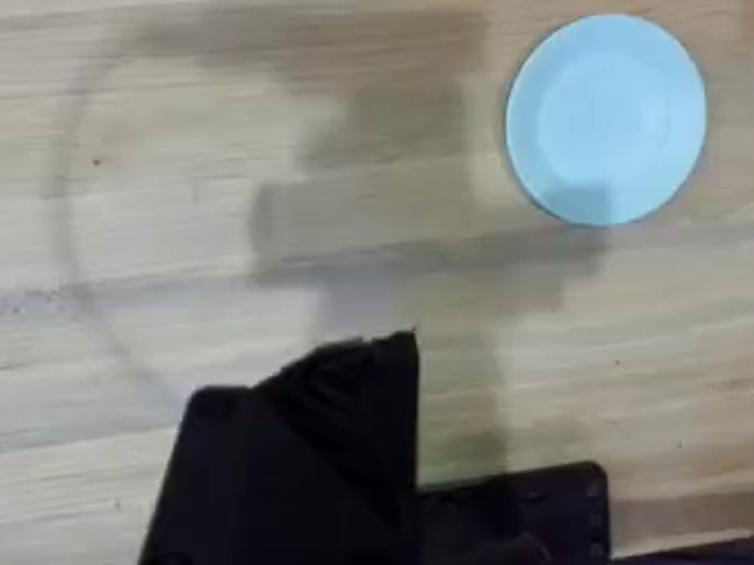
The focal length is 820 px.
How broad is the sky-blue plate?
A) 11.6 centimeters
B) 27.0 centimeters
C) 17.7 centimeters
A
